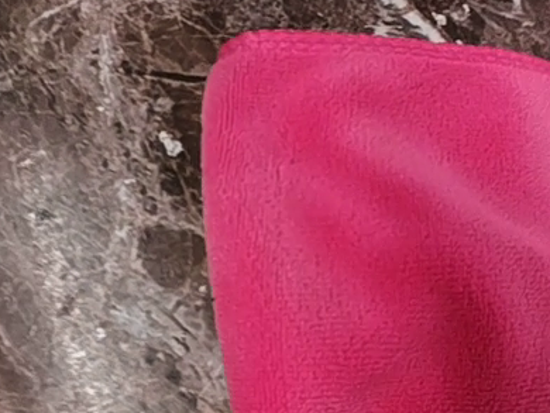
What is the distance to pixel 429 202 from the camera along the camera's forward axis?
101mm

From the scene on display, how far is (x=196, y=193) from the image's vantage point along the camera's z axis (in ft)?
0.39

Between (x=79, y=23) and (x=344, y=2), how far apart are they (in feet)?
0.26

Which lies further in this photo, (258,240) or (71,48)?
(71,48)

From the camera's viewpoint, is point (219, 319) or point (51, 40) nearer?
point (219, 319)

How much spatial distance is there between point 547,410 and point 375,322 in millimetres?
46

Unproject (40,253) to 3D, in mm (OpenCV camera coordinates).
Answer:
(-61, 11, 115)

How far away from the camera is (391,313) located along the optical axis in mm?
96

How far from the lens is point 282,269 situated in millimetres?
99

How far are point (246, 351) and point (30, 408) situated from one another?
0.201 feet

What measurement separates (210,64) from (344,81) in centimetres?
4.0

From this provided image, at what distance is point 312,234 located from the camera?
10.1cm

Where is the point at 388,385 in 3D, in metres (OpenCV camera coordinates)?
(0.023, 0.036, 0.092)

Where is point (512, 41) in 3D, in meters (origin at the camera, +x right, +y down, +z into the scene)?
(0.074, -0.053, 0.135)

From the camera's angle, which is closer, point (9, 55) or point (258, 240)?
point (258, 240)

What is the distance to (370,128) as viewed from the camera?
106 mm

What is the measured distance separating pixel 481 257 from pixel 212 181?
62mm

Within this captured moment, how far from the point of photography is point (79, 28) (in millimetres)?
132

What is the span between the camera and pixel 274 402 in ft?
0.30

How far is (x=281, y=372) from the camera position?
0.302ft

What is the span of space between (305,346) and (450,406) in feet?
0.11
